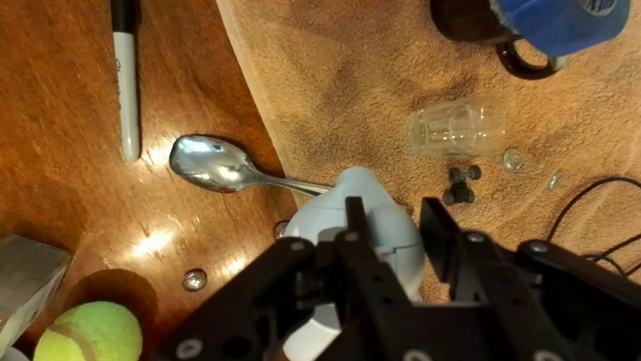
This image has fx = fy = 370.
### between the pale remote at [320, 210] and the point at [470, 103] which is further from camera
Between the pale remote at [320, 210] and the point at [470, 103], the more distant from the lens is the point at [470, 103].

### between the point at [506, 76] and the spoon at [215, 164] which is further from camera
Between the point at [506, 76] and the spoon at [215, 164], the more distant from the lens is the point at [506, 76].

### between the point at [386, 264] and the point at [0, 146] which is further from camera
Between the point at [386, 264] and the point at [0, 146], the more distant from the lens is the point at [0, 146].

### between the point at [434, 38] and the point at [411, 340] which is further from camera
Between the point at [434, 38] and the point at [411, 340], the more distant from the lens is the point at [434, 38].

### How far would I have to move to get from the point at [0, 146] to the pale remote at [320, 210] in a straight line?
distance from the point at [0, 146] to the pale remote at [320, 210] is roughly 22.9 centimetres

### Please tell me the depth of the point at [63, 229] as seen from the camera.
From the lens, the point at [63, 229] is about 26.7 centimetres away.

